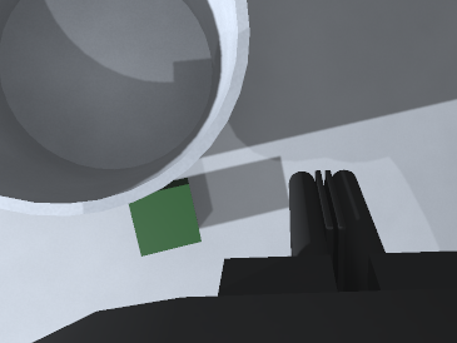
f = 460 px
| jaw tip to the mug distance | 0.139m |
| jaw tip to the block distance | 0.086m |
